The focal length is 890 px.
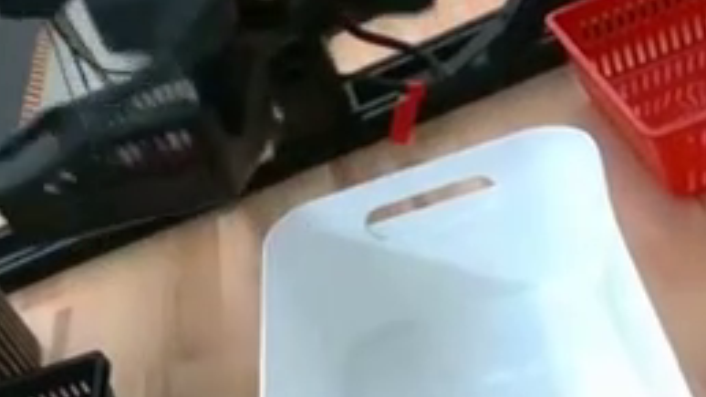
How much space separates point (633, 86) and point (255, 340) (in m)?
0.283

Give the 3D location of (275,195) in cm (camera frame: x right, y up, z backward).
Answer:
(-5.8, 0.1, -63.8)

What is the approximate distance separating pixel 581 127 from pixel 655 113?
41mm

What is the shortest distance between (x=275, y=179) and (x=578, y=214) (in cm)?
29.2

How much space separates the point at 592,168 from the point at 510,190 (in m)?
0.040

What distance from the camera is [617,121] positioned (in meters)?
0.536

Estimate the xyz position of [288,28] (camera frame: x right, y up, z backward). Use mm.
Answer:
(-28, 68, -370)

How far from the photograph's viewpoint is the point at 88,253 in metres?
0.656

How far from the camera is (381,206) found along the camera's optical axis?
0.411m

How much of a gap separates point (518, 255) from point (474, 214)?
3.1 centimetres

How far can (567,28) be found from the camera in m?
0.593

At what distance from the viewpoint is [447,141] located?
618 millimetres

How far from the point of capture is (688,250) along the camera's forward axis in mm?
475

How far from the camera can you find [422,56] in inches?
26.78

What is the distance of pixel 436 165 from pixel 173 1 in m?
0.143

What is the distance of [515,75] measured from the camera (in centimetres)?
63.9

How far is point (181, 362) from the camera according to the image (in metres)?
0.533

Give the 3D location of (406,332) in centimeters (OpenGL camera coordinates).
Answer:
(2.4, -6.5, -43.6)
